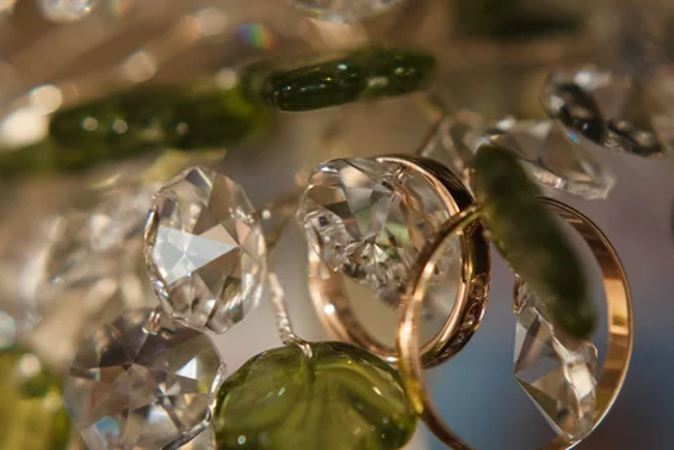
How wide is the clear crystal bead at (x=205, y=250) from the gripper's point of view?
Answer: 1.4cm
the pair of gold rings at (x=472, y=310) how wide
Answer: 2.7cm
